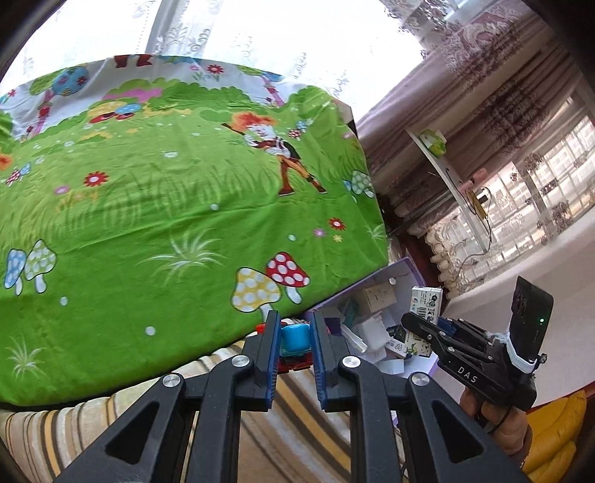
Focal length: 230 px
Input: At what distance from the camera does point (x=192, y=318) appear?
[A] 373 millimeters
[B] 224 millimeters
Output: B
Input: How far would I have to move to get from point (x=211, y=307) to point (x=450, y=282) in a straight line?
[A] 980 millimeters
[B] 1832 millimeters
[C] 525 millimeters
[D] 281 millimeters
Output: B
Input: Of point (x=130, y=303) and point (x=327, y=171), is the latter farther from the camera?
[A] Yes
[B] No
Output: A
